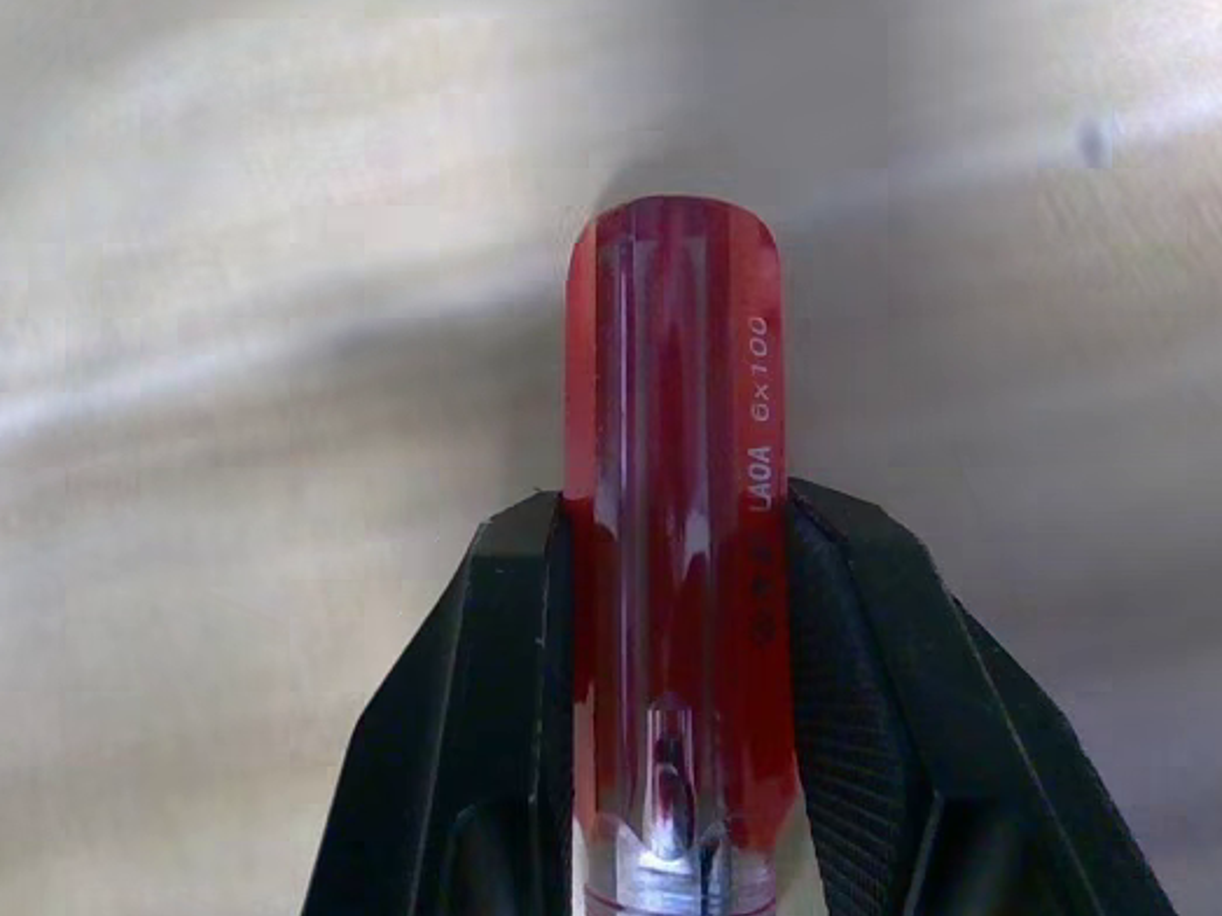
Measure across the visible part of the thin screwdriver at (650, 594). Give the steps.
Actual span ≈ 2.0 cm
Edges: (577, 596), (785, 592)
Span in the image = sqrt((785 - 577)^2 + (596 - 592)^2) = 208 px
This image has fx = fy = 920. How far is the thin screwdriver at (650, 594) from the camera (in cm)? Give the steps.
Depth = focal length * actual span / span in the image = 920 * 2.0 / 208 = 8.8 cm
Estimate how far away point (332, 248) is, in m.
0.120
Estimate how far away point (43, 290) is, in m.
0.125
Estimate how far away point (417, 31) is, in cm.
12.2
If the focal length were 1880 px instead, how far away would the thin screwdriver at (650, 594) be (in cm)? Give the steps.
Depth = focal length * actual span / span in the image = 1880 * 2.0 / 208 = 18.1 cm
